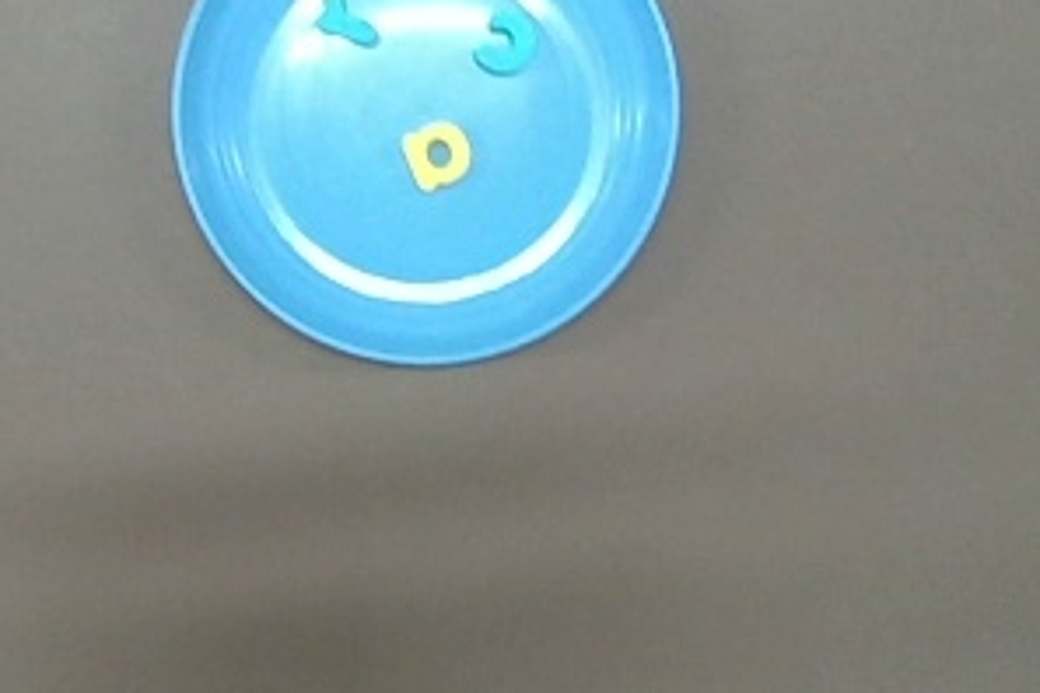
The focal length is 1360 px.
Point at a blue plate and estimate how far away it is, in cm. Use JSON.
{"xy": [425, 96], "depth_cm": 54.9}
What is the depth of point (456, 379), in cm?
56.4
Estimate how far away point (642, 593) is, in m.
0.573
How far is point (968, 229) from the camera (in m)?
0.560
